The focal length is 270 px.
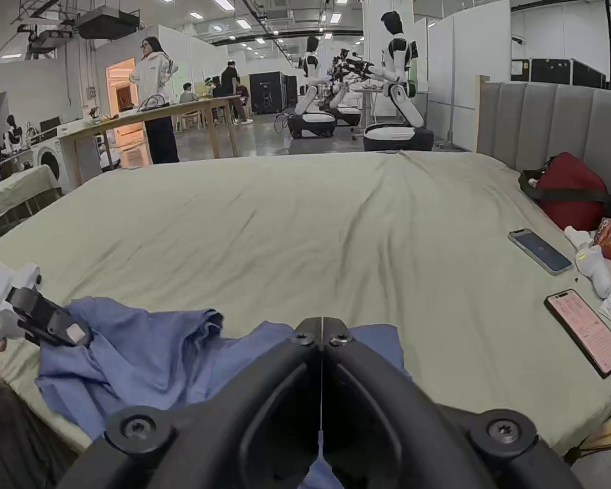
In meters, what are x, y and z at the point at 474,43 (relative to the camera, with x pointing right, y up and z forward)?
(1.850, 2.158, 1.930)

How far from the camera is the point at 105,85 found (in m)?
5.19

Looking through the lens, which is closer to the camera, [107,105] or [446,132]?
[446,132]

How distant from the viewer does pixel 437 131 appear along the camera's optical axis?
3.22m

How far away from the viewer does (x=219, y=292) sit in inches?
15.44

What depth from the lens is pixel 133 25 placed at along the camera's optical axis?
4.30 meters

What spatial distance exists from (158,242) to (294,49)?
27.164 ft

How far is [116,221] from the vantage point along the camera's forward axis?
0.64 meters

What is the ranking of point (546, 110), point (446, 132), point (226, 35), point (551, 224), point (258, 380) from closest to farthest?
point (258, 380)
point (551, 224)
point (546, 110)
point (446, 132)
point (226, 35)

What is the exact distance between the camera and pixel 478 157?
0.94 m

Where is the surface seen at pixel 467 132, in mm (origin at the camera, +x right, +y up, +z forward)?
(1915, 1281, 2546)

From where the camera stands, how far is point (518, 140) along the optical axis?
70.3 centimetres

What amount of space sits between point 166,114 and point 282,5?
24.960 feet

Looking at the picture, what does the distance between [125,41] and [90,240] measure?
8.00 m

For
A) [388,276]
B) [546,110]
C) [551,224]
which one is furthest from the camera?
[546,110]

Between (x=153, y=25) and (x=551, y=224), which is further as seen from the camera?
(x=153, y=25)

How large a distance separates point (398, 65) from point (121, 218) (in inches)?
95.29

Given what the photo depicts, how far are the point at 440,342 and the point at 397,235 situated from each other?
252mm

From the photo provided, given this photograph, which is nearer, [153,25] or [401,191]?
[401,191]

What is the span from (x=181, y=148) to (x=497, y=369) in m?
5.17

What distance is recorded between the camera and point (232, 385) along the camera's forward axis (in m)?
0.07

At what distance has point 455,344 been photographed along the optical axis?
278mm

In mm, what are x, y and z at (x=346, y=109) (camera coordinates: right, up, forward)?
(743, 2496, 4468)
